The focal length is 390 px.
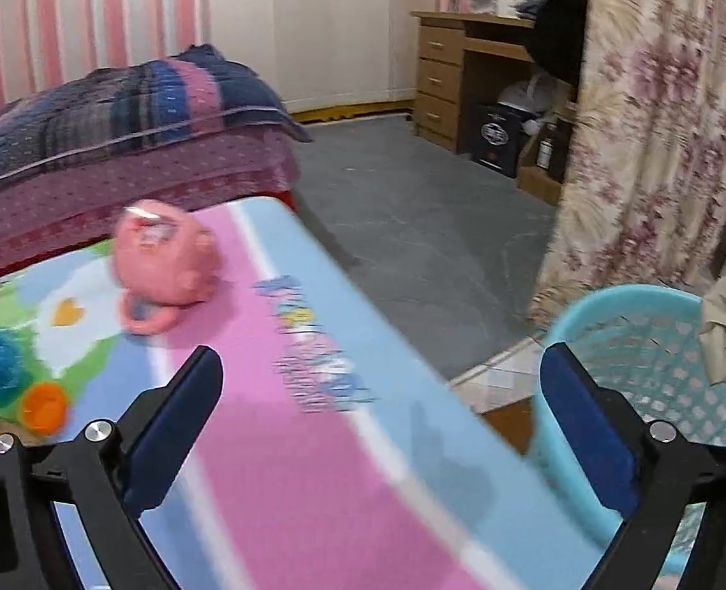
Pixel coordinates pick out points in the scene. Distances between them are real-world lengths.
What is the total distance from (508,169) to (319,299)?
5.426ft

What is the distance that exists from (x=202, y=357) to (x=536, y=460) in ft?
0.641

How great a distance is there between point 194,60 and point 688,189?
6.350 feet

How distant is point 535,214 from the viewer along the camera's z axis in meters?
1.427

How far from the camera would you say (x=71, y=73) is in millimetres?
1853

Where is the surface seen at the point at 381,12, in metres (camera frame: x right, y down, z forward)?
(0.103, -1.806, 2.072)

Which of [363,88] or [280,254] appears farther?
[363,88]

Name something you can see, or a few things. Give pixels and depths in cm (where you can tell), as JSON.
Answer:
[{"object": "orange cap", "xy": [43, 405]}, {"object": "pink pig toy", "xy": [164, 261], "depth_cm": 25.6}, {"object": "basket", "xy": [634, 294], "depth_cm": 27.8}, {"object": "bed", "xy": [92, 133], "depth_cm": 75.8}]

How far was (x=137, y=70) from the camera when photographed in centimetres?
142.5

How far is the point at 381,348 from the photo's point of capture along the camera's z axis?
26.8 cm

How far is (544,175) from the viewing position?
1.490 meters

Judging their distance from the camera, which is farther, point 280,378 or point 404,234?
point 404,234

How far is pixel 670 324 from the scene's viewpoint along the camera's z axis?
0.279 m

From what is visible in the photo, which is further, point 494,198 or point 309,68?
point 309,68

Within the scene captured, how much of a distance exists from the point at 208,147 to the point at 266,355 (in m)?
0.825

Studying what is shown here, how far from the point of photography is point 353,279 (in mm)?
1129

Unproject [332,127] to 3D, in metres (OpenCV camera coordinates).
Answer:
(-0.200, -1.033, 2.292)

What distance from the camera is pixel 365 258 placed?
1212 millimetres
